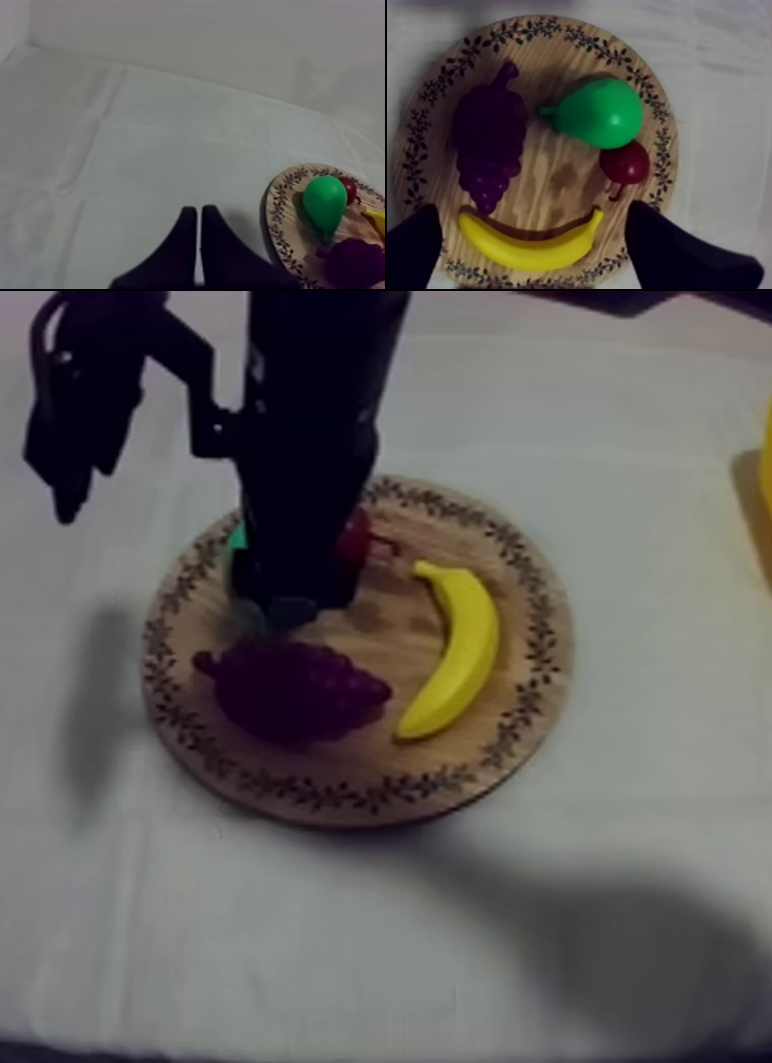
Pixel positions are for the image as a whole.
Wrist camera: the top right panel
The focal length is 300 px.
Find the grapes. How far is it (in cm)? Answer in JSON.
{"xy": [487, 147], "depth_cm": 23.3}
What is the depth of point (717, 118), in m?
0.329
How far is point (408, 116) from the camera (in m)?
0.241
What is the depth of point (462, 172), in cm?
24.5
